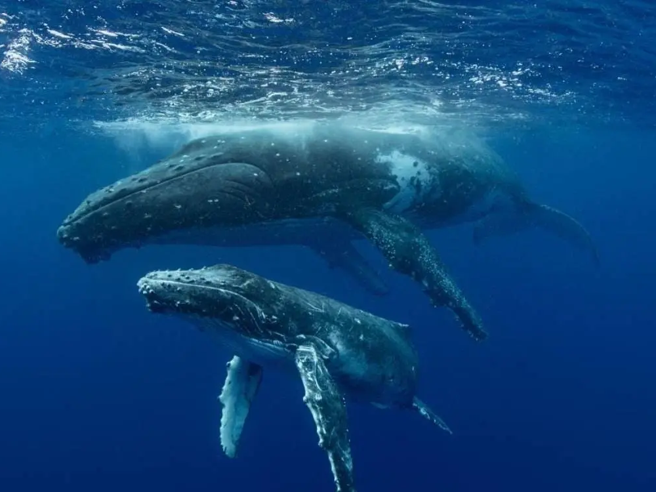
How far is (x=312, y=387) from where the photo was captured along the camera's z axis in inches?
264

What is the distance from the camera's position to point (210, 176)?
9.71 m

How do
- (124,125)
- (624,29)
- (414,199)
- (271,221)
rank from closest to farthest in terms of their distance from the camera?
(271,221), (414,199), (624,29), (124,125)

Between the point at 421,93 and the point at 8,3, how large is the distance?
14.7 m

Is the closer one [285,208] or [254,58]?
[285,208]

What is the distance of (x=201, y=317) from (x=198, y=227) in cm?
294

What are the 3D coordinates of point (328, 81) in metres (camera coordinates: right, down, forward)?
(0.02, -5.89, 20.04)

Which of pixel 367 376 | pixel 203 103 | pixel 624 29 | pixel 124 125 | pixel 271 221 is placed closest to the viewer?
pixel 367 376

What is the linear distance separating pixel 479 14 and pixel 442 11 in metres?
1.08

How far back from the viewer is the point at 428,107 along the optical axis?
2560 centimetres

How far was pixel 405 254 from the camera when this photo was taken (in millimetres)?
10228

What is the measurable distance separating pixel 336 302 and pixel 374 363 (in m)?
1.17

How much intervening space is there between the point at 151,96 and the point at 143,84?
8.15 ft

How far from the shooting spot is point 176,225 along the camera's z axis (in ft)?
29.8

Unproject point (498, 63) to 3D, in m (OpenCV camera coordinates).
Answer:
(5.76, -6.16, 18.71)

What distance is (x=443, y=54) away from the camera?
17069 mm

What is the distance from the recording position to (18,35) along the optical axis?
15635mm

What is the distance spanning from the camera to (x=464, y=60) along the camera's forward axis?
18021mm

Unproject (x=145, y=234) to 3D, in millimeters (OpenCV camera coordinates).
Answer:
(-2865, -179, 8885)

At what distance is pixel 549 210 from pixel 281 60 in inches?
395

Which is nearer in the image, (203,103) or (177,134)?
(203,103)

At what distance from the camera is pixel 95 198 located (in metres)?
8.87

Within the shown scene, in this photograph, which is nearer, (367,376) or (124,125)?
(367,376)
